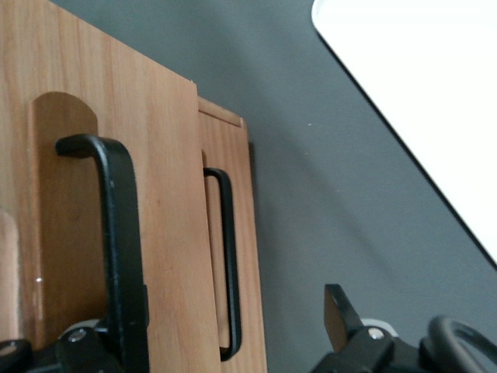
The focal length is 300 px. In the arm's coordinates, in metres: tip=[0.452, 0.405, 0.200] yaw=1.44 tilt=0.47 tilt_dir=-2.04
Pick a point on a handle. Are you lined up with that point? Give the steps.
Handle: pixel (120, 232)
Going straight down, the gripper lands at: (326, 234)
Gap right in the picture ~ -0.018 m
Gap up in the picture ~ 0.035 m
Picture right, in the arm's axes = (cos(yaw), sin(yaw)) = (cos(1.44), sin(1.44)) = (0.130, 0.991)
Picture up, in the arm's axes = (-sin(yaw), cos(yaw)) = (-0.991, 0.130)
Move = gap right * picture right + gap up * picture up = -0.018 * (0.130, 0.991) + 0.035 * (-0.991, 0.130) = (-0.037, -0.013) m
Target = tip + move = (0.452, 0.405) + (-0.037, -0.013) = (0.415, 0.392) m
Length of the move = sqrt((-0.037)**2 + (-0.013)**2) = 0.039 m
Lined up (within 0.02 m)? 0.039 >= 0.02, so no
